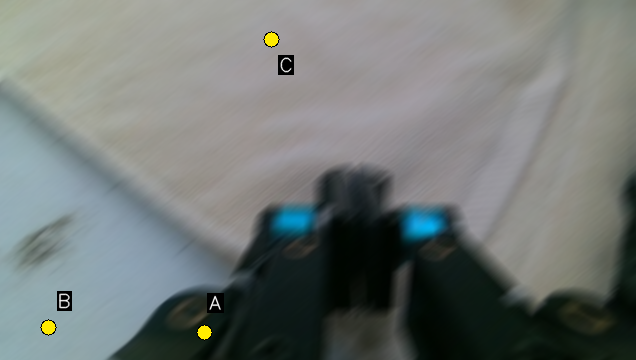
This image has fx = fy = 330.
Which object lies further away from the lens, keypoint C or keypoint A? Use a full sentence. Of keypoint C and keypoint A, the camera is farther from keypoint C.
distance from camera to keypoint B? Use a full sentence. Looking through the camera, keypoint B is about 11.1 cm away.
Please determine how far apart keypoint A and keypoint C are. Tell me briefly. Straight-line distance, keypoint A to keypoint C: 19.1 cm.
